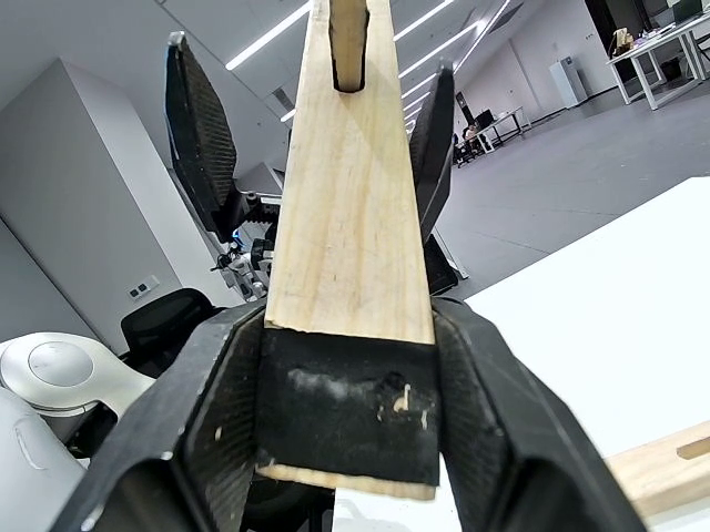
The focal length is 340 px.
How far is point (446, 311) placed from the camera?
0.078 meters

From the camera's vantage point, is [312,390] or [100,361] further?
[100,361]

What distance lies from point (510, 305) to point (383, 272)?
1.738 feet

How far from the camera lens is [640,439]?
0.266 meters

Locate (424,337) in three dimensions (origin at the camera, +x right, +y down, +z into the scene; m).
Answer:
(0.017, 0.011, 0.077)

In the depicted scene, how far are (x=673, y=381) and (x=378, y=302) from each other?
0.351 metres

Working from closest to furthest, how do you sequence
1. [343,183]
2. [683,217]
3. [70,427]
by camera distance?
[343,183], [70,427], [683,217]

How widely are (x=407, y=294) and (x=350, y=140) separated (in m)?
0.054

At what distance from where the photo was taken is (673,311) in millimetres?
354

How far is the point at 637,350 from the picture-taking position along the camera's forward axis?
339mm

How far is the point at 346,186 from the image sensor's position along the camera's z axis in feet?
0.321

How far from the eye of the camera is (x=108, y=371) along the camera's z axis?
0.263m

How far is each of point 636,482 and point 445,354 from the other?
9.92 inches

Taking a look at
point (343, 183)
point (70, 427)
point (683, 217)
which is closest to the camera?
point (343, 183)

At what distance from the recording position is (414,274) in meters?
0.084

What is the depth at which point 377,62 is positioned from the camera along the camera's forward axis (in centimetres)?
11.4

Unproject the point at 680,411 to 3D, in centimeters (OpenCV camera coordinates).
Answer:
(26.3, 9.8, 26.6)

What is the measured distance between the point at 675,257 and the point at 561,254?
0.181 metres

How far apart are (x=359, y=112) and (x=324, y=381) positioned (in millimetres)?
84

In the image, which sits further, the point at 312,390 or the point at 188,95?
the point at 188,95

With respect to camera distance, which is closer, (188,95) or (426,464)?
(426,464)

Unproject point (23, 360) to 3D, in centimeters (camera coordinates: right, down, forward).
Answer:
(-21.9, 4.9, 22.4)

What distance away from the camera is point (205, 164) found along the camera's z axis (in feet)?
0.390
